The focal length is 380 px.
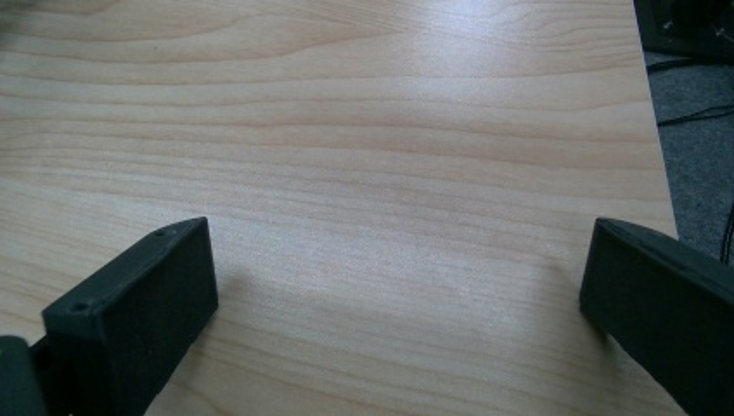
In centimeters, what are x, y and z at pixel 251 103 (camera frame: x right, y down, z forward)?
(-4.2, -3.9, 13.9)

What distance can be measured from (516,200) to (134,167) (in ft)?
0.42

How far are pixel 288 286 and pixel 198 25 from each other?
0.405ft

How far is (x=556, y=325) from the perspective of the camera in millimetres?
102

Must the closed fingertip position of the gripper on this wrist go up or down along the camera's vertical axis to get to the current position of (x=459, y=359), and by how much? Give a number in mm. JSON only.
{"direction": "down", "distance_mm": 33}

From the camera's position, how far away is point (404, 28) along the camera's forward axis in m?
0.15

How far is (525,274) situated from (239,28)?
0.478 feet

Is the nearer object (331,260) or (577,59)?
(331,260)

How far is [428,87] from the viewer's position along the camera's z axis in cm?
14.0

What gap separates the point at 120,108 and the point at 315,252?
3.79 inches

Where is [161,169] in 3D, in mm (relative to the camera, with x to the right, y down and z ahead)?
(-69, -13, 127)

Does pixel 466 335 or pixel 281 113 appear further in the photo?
pixel 281 113

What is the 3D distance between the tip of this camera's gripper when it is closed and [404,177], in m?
0.02

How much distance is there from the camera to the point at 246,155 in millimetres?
128

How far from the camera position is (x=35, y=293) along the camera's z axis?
10.8 cm

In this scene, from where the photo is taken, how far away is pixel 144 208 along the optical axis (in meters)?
0.12

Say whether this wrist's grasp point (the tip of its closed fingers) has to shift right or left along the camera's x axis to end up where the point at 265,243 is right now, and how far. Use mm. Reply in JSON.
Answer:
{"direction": "left", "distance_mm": 39}

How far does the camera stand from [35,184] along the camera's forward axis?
12.6 centimetres

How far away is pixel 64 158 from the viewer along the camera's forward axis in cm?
13.0

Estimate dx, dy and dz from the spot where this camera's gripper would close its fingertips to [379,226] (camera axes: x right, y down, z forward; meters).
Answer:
(-0.005, -0.001, 0.003)

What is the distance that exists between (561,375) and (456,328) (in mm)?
29

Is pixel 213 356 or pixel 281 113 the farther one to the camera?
pixel 281 113

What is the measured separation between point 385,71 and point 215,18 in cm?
8.0

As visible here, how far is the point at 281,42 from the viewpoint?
0.503 feet

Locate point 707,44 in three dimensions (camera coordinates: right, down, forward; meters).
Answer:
(0.663, -0.318, 0.730)
